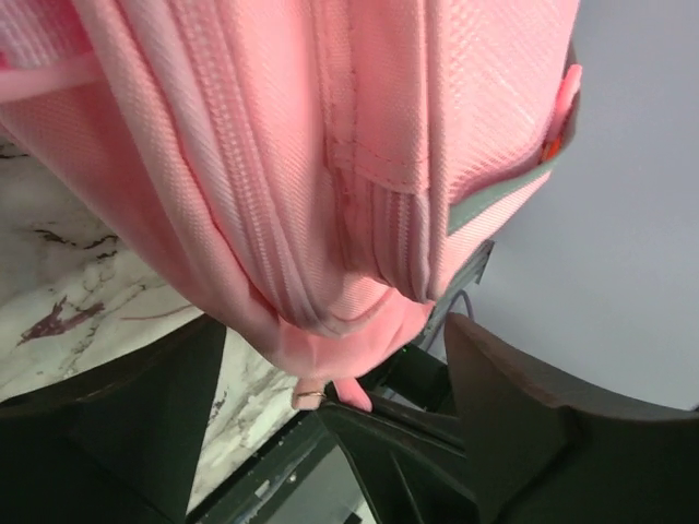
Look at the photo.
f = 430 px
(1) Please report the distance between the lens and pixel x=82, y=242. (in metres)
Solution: Around 0.145 metres.
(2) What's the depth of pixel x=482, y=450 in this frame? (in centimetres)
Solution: Around 10.7 centimetres.
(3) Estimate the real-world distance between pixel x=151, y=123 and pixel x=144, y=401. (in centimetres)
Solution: Around 5.8 centimetres.
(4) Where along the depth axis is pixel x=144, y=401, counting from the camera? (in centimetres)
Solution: Around 9.1 centimetres.
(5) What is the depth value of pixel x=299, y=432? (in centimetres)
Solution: Around 41.2 centimetres.
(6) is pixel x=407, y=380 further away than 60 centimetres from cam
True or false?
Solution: False.
